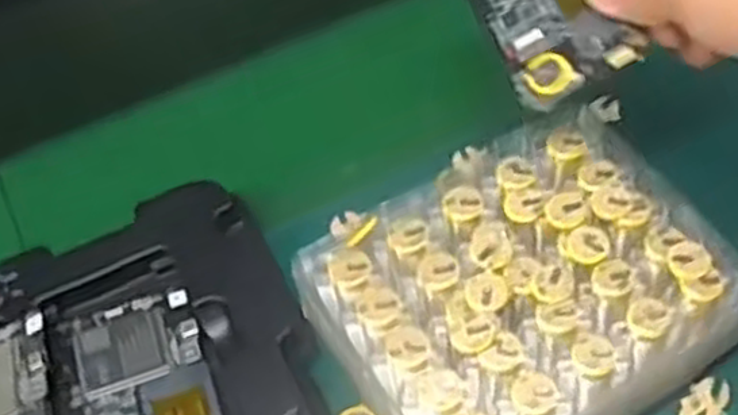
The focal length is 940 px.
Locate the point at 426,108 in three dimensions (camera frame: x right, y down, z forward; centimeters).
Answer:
(3.9, -6.5, 62.0)

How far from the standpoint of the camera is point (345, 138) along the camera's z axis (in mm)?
614

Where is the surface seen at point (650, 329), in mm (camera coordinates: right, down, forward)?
(125, 54, 400)

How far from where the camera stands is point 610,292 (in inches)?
16.30

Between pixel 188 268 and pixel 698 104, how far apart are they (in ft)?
1.027

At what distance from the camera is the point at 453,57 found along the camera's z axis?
628mm

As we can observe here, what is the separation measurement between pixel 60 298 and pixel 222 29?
36.2 cm

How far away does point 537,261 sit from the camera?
42.8 cm

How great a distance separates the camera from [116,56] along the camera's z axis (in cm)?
79.8

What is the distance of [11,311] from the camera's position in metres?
0.500

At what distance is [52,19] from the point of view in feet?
2.555

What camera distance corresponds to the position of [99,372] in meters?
0.473

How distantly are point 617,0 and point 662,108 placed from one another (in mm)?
162

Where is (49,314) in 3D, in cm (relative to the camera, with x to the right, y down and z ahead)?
(-15.5, 5.3, 49.5)

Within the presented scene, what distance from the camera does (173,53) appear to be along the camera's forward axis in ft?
2.640
